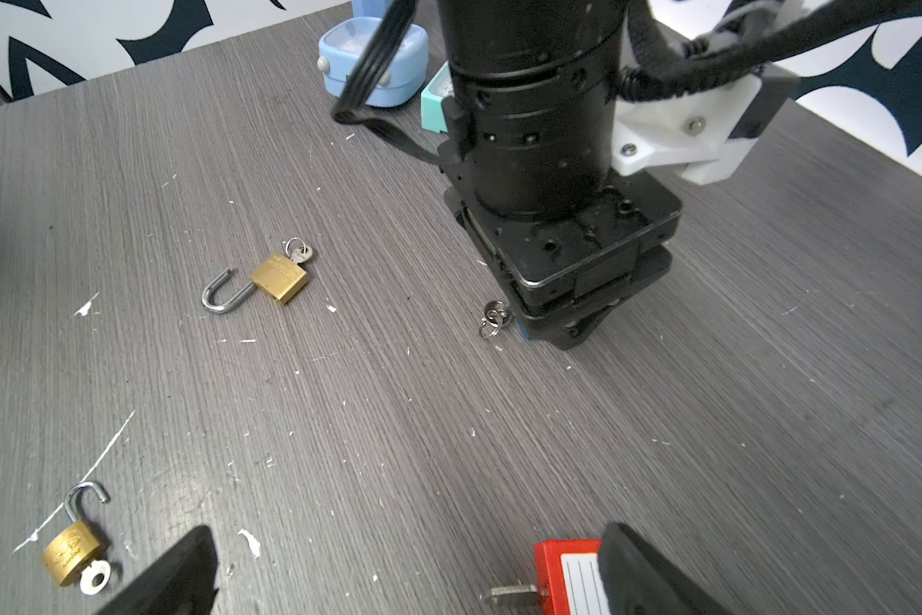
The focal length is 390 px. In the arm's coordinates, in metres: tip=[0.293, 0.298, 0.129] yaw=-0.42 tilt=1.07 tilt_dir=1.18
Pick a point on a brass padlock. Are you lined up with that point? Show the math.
Brass padlock: at (278, 277)
Spot straight below the gripper: (421, 578)
Error right in the picture: about -0.096 m
Error up in the picture: about 0.168 m
Picture right, in the arm's axes = (cos(yaw), sin(yaw)) = (cos(-0.42), sin(-0.42)) = (0.913, -0.408)
Picture up, in the arm's axes = (-sin(yaw), cos(yaw)) = (0.408, 0.913)
Move = error right * picture right + error up * picture up = -0.096 * (0.913, -0.408) + 0.168 * (0.408, 0.913) = (-0.019, 0.193) m
Target = tip + move = (0.293, 0.298) + (-0.019, 0.193) = (0.274, 0.491) m
Length of the move = sqrt((-0.019)^2 + 0.193^2) = 0.194 m
Lined up (within 0.02 m)? 0.194 >= 0.02, so no
